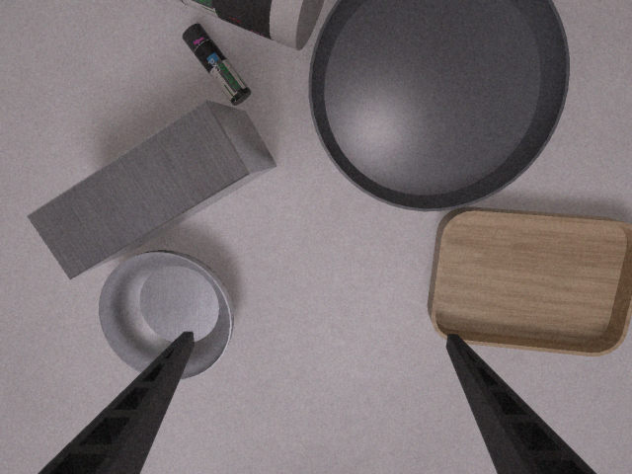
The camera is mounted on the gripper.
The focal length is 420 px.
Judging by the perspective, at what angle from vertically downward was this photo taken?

14°

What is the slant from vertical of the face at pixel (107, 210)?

90°

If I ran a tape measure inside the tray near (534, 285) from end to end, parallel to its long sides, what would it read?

11.4 centimeters

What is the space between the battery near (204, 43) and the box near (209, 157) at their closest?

0.5 centimeters

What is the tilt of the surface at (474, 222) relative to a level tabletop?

0°

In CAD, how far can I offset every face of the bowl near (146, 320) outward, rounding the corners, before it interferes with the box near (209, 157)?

0.4 centimeters

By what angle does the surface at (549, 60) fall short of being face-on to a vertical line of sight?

67°

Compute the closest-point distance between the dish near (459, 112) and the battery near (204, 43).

4.0 centimeters

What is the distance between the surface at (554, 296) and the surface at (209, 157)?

23.2 centimeters

